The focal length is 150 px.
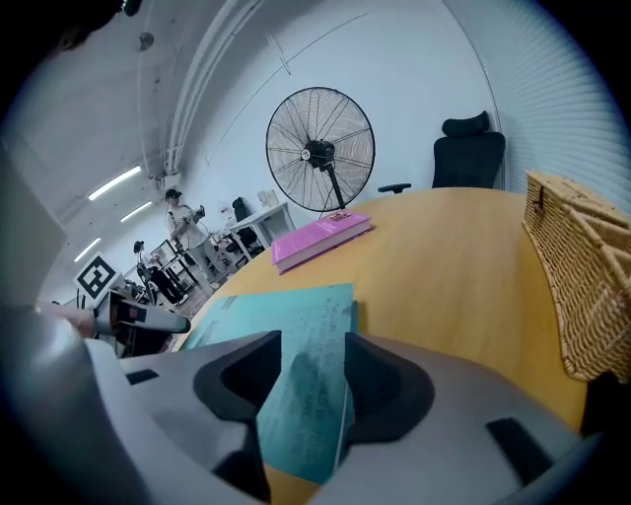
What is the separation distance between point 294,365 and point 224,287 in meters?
0.348

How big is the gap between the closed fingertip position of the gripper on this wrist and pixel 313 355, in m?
0.027

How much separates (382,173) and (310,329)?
4.493 ft

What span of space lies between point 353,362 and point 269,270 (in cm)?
30.6

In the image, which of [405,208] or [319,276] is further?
[405,208]

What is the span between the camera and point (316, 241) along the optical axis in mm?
317

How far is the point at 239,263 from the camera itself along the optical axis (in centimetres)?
272.2

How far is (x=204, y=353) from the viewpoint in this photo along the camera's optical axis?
56 mm

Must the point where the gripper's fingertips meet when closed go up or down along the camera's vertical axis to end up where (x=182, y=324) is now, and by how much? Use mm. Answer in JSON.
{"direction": "down", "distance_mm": 46}

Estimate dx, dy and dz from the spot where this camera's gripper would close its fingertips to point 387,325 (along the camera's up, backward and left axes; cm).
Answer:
(-1.8, -3.4, -8.3)

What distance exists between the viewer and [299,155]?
34.40 inches

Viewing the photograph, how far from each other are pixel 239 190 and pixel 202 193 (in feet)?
5.877

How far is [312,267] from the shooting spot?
0.952 feet

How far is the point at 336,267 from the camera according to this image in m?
0.261

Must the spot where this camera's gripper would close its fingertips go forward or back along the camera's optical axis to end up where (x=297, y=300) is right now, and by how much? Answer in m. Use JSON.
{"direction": "forward", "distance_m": 0.042}

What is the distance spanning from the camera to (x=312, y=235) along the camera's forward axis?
0.359 meters

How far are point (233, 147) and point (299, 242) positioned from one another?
8.023 feet

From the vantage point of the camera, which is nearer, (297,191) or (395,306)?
(395,306)

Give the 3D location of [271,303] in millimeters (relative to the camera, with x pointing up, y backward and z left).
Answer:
(-49, -156, 48)

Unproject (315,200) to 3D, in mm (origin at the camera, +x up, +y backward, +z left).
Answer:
(420, -1035, 7)

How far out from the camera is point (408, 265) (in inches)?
7.74

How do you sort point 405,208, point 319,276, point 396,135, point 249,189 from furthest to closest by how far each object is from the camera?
point 249,189 → point 396,135 → point 405,208 → point 319,276

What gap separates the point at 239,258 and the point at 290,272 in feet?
9.378

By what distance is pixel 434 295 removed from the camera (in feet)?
0.469

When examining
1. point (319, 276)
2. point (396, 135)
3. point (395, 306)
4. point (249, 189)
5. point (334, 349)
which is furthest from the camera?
point (249, 189)

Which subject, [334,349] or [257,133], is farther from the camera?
[257,133]

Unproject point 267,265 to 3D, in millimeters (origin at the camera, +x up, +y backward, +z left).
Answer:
(-19, -380, 127)
